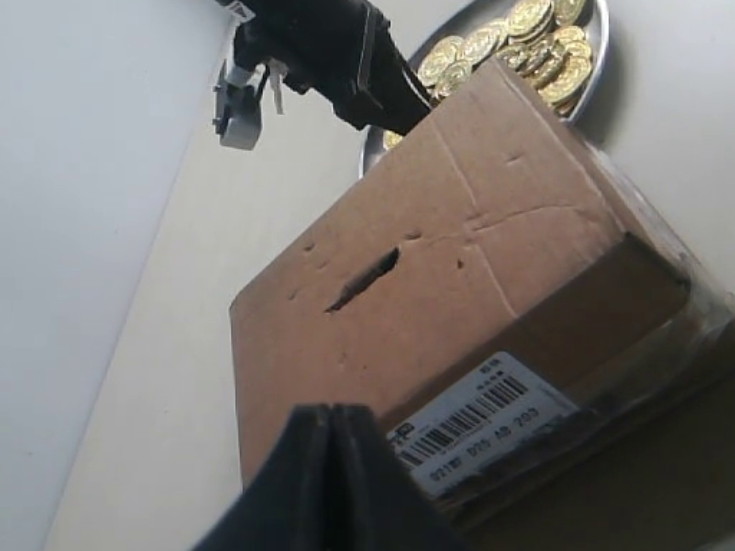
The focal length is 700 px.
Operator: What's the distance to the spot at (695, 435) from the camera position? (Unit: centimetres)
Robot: about 29.3 cm
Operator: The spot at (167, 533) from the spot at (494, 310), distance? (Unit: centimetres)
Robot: about 38.1 cm
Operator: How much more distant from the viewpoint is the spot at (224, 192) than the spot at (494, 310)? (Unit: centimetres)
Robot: about 46.9 cm
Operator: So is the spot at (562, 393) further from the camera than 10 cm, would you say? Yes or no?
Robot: yes
